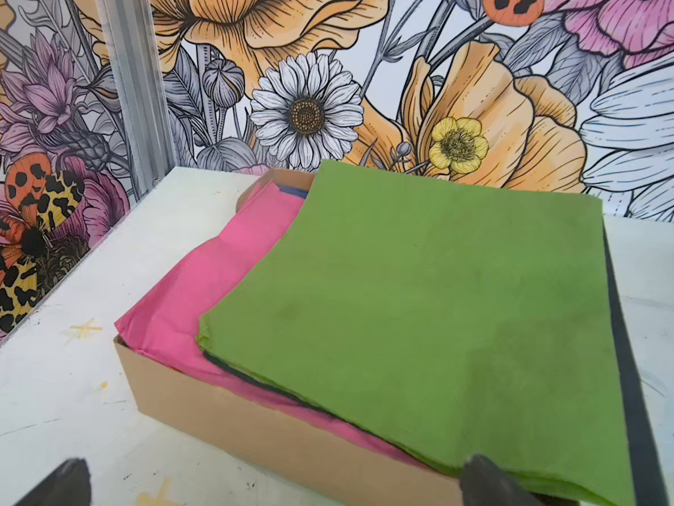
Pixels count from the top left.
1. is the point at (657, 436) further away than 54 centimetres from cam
nope
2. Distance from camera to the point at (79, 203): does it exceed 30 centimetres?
yep
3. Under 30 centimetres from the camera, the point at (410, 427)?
yep
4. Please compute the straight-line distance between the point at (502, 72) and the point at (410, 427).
34.8 centimetres
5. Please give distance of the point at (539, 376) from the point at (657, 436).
11.4 centimetres
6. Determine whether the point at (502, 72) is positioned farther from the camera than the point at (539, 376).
yep
